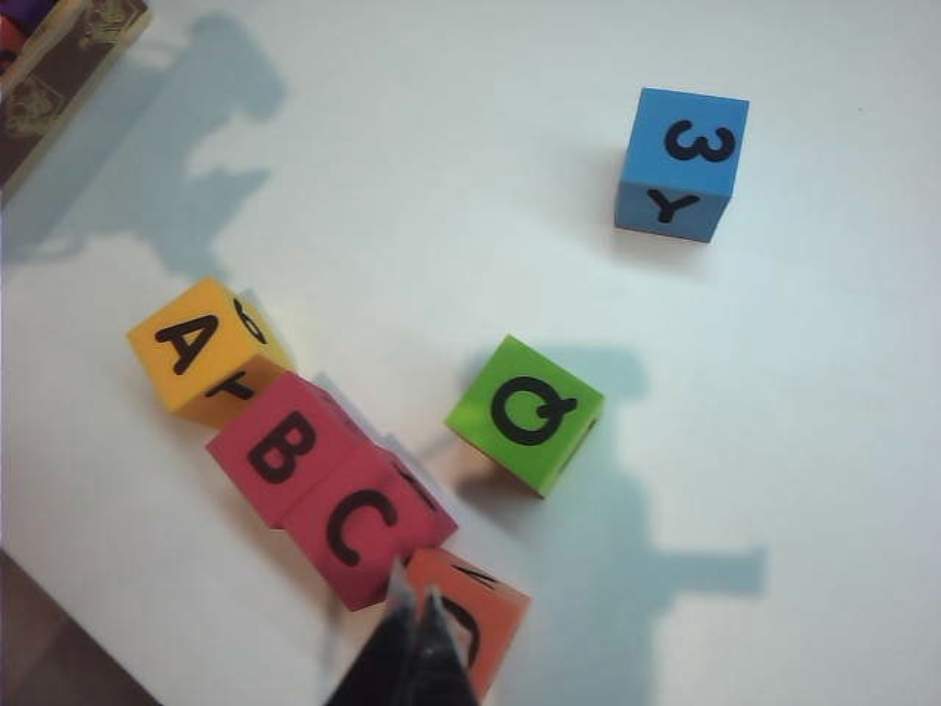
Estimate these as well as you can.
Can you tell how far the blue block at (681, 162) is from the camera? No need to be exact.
I'd estimate 309 mm.

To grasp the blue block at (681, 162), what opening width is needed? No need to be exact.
Maybe 49 mm.

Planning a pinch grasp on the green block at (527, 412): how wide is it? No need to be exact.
53 mm

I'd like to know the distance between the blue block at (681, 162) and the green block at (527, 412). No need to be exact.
That's roughly 136 mm.

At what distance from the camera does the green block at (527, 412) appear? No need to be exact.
It's roughly 288 mm from the lens.

